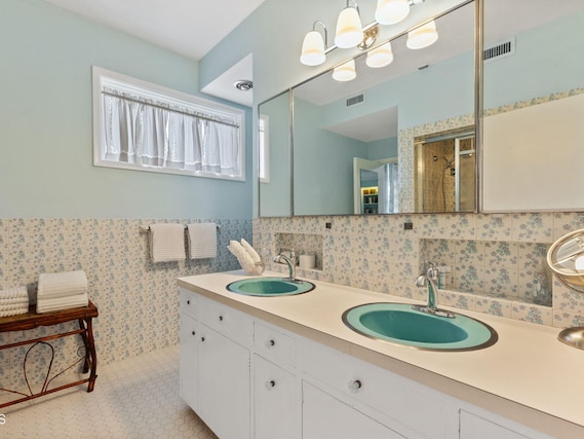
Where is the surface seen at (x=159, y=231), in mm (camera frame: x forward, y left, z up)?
(2522, 1147, -105)

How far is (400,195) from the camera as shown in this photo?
4.63 feet

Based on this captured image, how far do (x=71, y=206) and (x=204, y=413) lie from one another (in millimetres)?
1765

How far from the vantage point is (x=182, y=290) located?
183 centimetres

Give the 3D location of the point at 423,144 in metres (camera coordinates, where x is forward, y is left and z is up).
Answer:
(1.34, -0.57, 0.33)

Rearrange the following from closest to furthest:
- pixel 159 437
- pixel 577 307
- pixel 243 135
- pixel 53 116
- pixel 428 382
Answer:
pixel 428 382, pixel 577 307, pixel 159 437, pixel 53 116, pixel 243 135

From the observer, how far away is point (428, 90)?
134 cm

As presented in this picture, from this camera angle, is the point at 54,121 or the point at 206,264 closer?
the point at 54,121

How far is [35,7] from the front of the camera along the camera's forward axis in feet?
6.66

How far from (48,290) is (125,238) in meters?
0.69

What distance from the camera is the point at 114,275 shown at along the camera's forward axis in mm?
2388

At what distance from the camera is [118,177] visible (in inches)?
94.8

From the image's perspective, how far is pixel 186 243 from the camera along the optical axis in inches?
109

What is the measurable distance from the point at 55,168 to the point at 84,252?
2.15 feet

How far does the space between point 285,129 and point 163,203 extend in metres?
1.35

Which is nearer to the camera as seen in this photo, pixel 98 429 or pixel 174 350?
pixel 98 429

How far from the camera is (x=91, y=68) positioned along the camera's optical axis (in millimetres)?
2269

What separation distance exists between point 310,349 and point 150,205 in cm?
212

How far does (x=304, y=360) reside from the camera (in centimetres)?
104

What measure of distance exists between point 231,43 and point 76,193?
1762mm

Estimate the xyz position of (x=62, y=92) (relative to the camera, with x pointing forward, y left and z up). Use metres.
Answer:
(2.14, 1.71, 0.94)

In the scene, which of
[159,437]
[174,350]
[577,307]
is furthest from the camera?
[174,350]

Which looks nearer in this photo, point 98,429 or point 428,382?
point 428,382
